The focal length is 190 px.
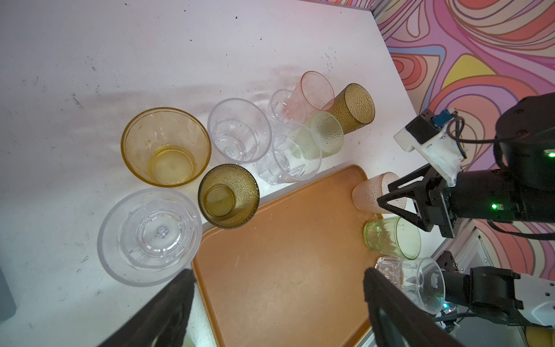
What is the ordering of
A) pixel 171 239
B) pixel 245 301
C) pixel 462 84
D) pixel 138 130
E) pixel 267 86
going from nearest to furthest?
pixel 138 130 → pixel 171 239 → pixel 245 301 → pixel 267 86 → pixel 462 84

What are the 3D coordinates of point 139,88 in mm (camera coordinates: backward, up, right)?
(-287, 113, -207)

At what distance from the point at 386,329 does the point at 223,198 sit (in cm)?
25.8

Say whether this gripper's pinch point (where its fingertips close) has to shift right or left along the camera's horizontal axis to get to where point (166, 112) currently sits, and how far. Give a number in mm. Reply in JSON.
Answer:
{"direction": "left", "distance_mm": 121}

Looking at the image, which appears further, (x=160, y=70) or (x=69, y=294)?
(x=160, y=70)

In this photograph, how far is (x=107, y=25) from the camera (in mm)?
287

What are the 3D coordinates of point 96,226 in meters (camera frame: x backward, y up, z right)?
(-0.232, -0.063, -0.219)

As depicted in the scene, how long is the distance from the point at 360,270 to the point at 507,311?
0.236 m

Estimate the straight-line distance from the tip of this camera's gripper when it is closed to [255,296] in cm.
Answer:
23.5

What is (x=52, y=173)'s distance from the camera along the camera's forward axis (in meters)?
0.226

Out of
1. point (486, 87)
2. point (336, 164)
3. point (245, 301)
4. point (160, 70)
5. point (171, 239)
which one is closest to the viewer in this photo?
point (171, 239)

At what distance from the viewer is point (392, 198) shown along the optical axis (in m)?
0.307

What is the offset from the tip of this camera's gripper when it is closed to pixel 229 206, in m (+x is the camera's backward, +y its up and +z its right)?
(-0.208, -0.002, -0.076)

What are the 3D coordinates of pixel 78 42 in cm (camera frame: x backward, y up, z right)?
(-26.6, 16.4, -27.6)

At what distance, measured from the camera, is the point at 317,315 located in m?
0.326

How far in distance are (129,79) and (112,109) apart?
5.2cm

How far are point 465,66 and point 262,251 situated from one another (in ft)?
2.384

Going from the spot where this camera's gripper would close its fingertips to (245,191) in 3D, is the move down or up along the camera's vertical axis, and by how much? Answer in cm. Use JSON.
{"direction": "up", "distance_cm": 2.3}

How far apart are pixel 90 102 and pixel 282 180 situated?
0.963ft

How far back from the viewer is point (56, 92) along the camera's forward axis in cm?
24.4

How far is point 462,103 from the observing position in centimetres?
57.6

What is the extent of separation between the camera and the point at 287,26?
0.459m

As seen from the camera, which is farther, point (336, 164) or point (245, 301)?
point (336, 164)

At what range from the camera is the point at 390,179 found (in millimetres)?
371

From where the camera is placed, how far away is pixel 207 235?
27.9cm

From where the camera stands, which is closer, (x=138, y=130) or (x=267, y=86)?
(x=138, y=130)

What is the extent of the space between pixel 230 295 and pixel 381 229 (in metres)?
0.295
